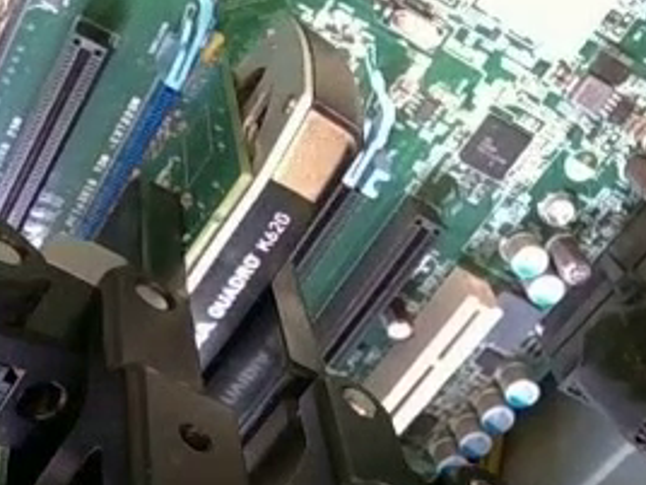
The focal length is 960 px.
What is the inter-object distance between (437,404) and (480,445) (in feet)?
0.050

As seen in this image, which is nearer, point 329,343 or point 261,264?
point 261,264

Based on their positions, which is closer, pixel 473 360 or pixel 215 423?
pixel 215 423

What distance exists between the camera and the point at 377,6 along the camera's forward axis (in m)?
0.196

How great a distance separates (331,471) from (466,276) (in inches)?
4.63

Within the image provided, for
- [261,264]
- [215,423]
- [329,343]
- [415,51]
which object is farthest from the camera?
[329,343]

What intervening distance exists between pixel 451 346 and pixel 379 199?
3.7cm

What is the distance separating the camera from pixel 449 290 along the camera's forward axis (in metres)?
0.223

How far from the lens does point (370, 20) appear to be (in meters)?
0.198

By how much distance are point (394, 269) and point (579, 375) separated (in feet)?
0.159

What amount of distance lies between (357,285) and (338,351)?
1.7cm

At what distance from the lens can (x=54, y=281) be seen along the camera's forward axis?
11.3 cm

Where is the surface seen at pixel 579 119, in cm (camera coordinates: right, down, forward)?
(5.3, -2.6, 21.4)

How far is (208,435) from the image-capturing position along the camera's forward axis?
0.091 metres

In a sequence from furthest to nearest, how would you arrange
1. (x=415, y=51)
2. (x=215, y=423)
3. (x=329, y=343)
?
1. (x=329, y=343)
2. (x=415, y=51)
3. (x=215, y=423)

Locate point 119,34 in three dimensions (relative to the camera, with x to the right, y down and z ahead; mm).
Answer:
(-41, -42, 191)

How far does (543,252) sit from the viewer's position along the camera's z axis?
0.221m

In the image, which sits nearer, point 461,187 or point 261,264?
point 261,264

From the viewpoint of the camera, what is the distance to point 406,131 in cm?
21.0

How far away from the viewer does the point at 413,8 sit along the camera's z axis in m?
0.198

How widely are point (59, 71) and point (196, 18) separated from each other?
0.030m

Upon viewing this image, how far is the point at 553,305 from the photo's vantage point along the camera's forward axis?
229 mm

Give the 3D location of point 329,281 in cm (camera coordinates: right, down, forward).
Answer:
(0.1, 0.9, 22.4)
